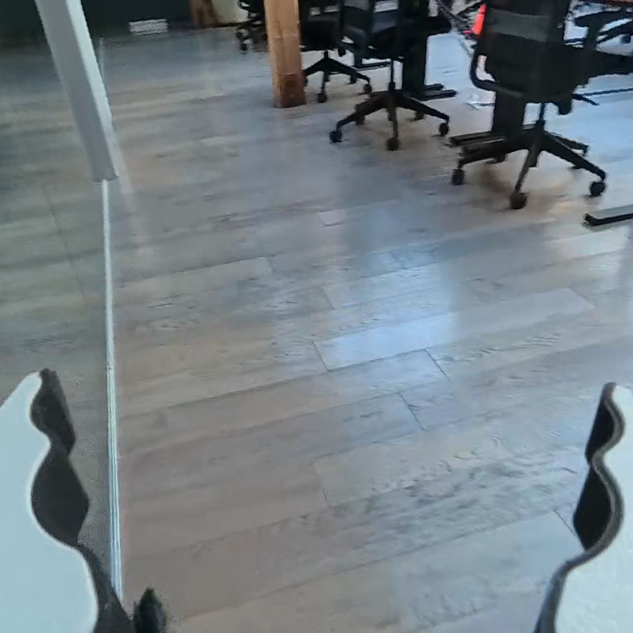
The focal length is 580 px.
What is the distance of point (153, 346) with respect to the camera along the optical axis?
1.847 metres

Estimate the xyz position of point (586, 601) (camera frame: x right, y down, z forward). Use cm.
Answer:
(3.5, 3.7, 6.8)

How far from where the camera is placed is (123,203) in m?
3.006

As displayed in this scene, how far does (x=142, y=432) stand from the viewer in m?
1.488

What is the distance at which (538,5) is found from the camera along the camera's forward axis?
2.384m

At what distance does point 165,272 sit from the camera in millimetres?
2294

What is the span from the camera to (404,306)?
1951 mm

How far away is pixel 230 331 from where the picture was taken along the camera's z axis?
1904mm

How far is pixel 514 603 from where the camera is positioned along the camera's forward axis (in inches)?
39.00

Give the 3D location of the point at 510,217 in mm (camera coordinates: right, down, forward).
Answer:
(811, -375, 2534)

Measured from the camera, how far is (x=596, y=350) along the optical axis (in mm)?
1671

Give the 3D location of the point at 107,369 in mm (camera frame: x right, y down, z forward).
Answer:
(-624, 178, 1714)
